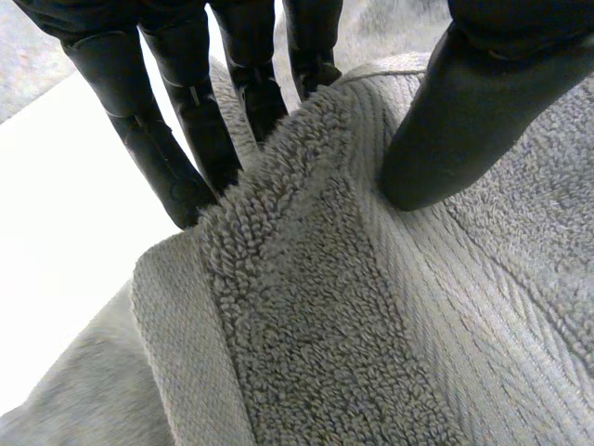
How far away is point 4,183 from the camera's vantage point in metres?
0.396

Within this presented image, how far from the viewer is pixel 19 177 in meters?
0.394

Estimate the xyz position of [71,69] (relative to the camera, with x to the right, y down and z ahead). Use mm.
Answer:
(-338, -235, 540)

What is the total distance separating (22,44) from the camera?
0.493 m

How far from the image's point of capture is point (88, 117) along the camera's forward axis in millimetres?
431

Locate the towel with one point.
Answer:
[325,308]

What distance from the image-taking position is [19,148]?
44.2 cm

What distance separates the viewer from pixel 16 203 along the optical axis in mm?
362

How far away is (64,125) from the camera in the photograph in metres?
0.437

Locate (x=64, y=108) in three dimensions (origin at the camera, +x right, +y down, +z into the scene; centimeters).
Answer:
(-30.4, -15.3, 47.0)

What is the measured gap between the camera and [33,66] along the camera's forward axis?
510 mm
